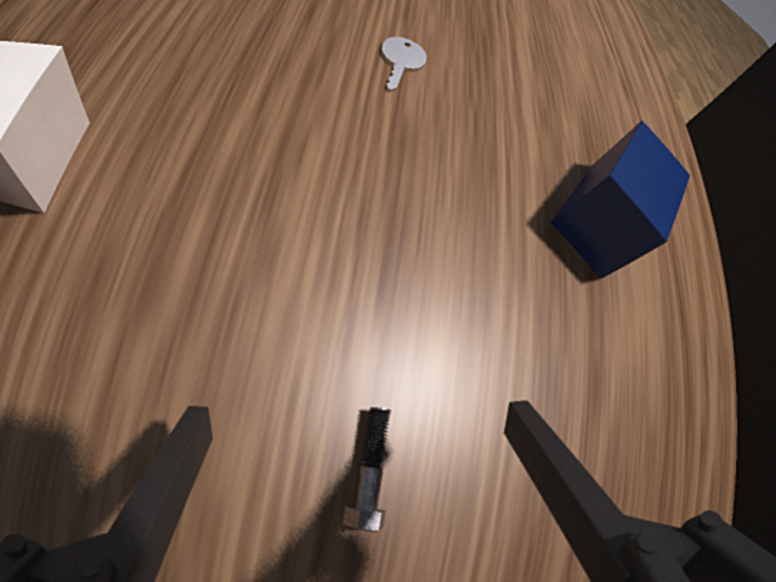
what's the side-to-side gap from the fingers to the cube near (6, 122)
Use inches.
4.6 to the left

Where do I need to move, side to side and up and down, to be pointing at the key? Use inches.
1.2 to the right, 4.8 up

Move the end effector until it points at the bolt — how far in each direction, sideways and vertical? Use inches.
0.2 to the right, 1.4 down

